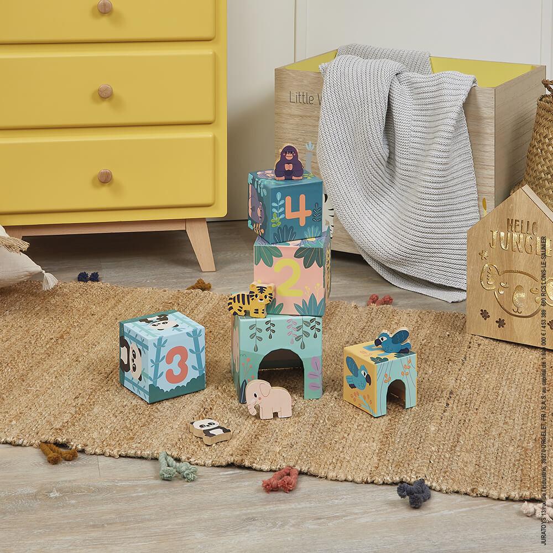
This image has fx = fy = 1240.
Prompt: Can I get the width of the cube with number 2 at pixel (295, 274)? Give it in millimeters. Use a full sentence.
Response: The cube with number 2 at pixel (295, 274) measures 116 millimeters across.

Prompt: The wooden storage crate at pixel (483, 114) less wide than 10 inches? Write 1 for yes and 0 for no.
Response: 0

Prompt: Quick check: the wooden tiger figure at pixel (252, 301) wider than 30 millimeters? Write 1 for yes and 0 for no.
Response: 1

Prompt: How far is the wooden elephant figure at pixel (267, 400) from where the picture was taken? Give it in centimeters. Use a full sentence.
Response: The wooden elephant figure at pixel (267, 400) appears at a camera distance of 175.5 centimeters.

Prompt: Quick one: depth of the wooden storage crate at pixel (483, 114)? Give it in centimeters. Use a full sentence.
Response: Relative to the camera, the wooden storage crate at pixel (483, 114) sits at a depth of 224.0 centimeters.

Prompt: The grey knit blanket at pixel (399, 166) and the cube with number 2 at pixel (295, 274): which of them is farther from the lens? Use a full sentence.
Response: For the grey knit blanket at pixel (399, 166) versus the cube with number 2 at pixel (295, 274), the deeper object is the grey knit blanket.

